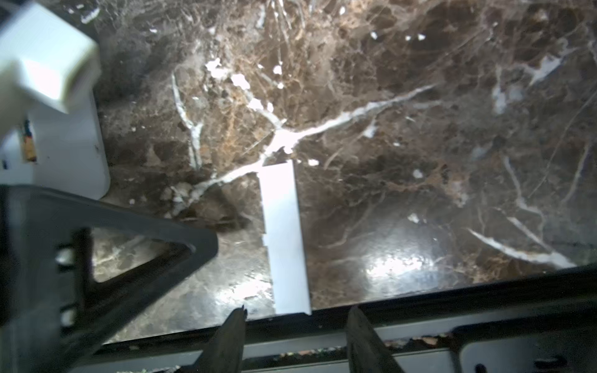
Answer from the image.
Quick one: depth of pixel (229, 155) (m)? 0.153
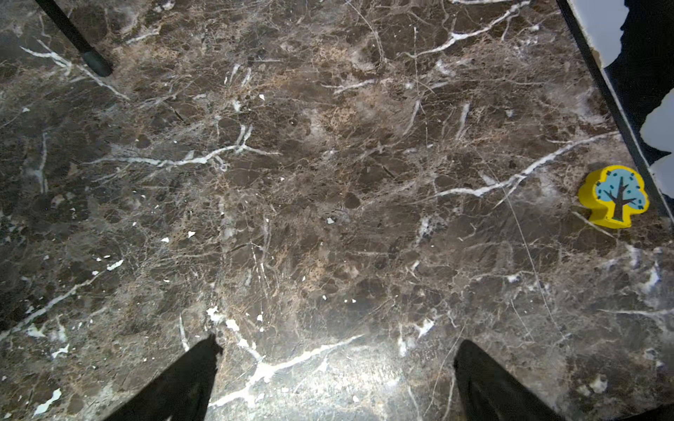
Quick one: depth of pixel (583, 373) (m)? 0.216
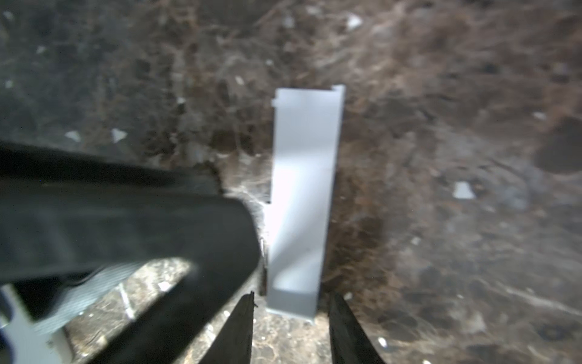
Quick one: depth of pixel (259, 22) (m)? 0.075
